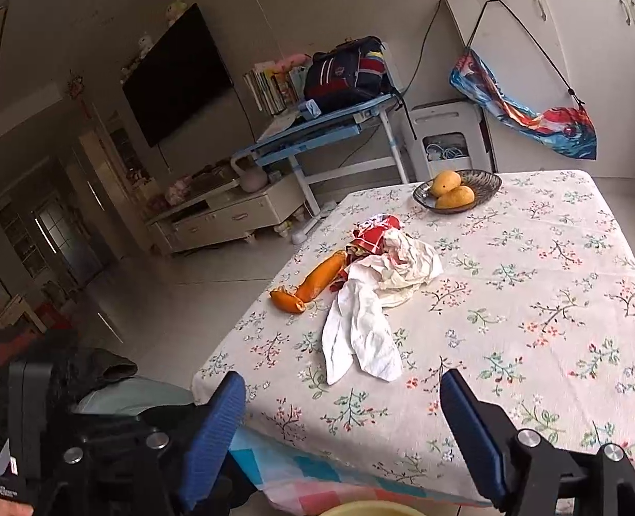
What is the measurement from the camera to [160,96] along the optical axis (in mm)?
2095

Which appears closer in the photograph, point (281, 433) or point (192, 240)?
point (281, 433)

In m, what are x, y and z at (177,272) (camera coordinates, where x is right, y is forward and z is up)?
(-1.118, 2.368, -0.094)

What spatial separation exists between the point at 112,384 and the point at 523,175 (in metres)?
0.919

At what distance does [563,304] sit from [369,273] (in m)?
0.215

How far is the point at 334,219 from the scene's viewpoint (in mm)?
598

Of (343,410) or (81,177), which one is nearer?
(343,410)

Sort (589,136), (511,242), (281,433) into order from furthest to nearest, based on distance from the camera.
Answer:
1. (589,136)
2. (511,242)
3. (281,433)

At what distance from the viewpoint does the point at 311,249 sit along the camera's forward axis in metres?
0.537

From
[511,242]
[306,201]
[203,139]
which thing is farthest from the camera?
[203,139]

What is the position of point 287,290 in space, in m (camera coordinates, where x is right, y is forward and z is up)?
(-0.043, 0.453, -0.046)

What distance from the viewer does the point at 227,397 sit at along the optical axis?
9.6 centimetres

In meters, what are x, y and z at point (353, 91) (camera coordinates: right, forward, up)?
(0.126, 1.111, 0.650)

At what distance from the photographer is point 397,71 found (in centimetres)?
136.7

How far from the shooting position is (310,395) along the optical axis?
10.60 inches

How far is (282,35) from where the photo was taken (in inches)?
58.15

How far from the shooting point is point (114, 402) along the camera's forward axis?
507 mm

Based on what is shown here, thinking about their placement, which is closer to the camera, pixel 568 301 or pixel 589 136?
pixel 568 301

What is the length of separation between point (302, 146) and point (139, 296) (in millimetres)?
1968

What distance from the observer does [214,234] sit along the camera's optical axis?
220.9 centimetres

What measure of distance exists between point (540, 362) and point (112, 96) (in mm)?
3646

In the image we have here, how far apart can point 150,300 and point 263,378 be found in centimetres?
222.6

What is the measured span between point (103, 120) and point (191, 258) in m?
2.112
